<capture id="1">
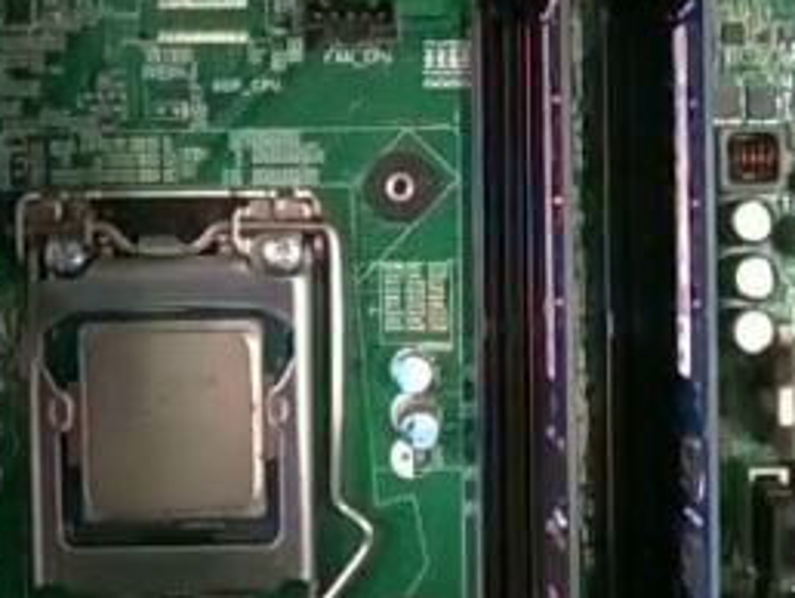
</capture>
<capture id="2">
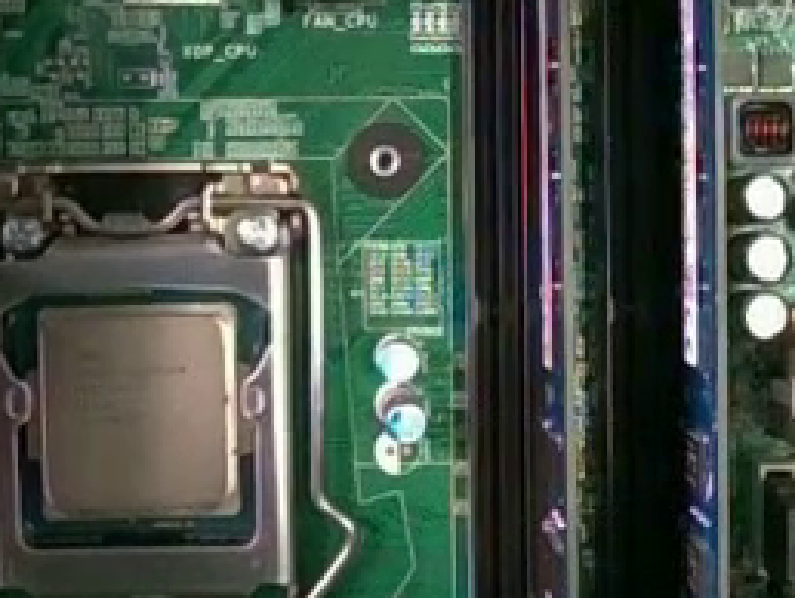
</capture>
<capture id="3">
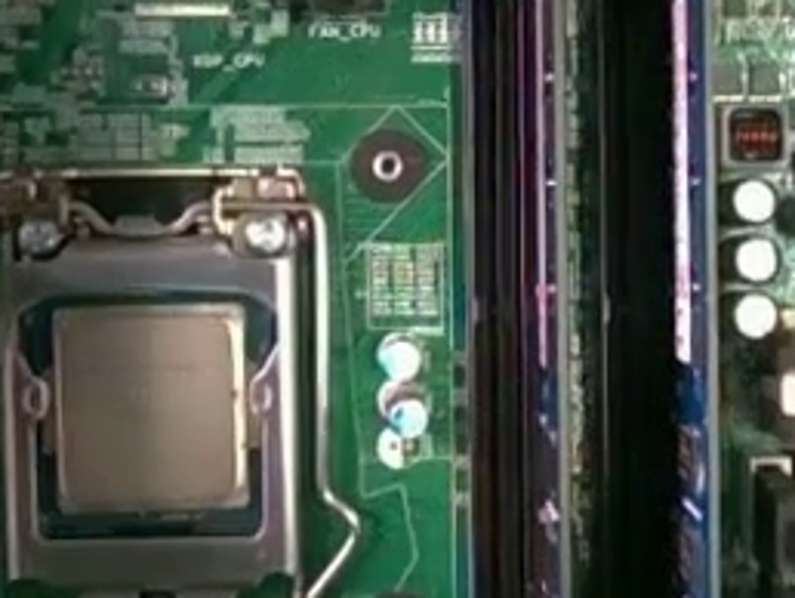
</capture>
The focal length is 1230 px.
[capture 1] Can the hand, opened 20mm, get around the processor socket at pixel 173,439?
No
